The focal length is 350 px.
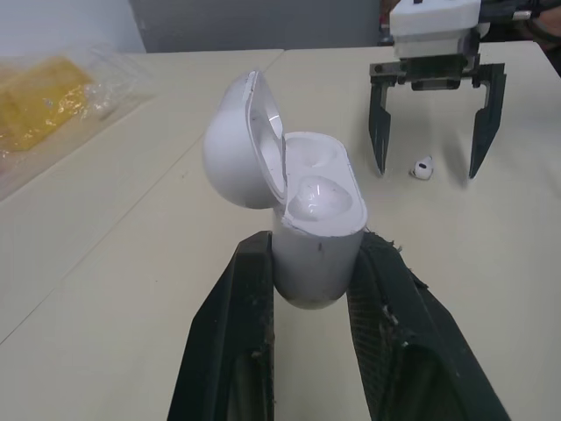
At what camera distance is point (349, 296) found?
0.279 ft

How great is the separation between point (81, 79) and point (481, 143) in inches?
19.60

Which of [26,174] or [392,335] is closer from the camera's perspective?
[392,335]

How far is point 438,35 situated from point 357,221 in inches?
6.76

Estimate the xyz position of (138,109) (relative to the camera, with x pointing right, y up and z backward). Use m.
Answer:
(-0.198, 0.141, -0.476)

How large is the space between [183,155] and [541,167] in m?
0.335

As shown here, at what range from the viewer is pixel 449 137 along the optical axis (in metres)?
0.321

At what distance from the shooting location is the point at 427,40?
19.7 centimetres

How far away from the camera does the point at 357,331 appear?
0.077m

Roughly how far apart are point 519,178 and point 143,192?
1.075ft

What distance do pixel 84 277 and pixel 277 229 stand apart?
232mm

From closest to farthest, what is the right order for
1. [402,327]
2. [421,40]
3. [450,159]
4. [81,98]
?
[402,327] → [421,40] → [450,159] → [81,98]

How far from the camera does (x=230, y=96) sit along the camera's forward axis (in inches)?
2.97

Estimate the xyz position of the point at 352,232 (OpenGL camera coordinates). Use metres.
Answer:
(0.015, -0.005, -0.071)

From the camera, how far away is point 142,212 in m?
0.303

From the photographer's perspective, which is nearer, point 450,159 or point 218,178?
point 218,178

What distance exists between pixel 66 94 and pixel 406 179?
442 mm

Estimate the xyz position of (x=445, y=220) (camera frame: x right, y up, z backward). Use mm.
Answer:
(119, -7, -247)

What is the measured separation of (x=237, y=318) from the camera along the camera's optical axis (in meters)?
0.063

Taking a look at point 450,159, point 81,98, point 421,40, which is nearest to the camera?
point 421,40

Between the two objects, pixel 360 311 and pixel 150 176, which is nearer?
pixel 360 311

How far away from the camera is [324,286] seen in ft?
0.260

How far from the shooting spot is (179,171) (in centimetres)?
35.0
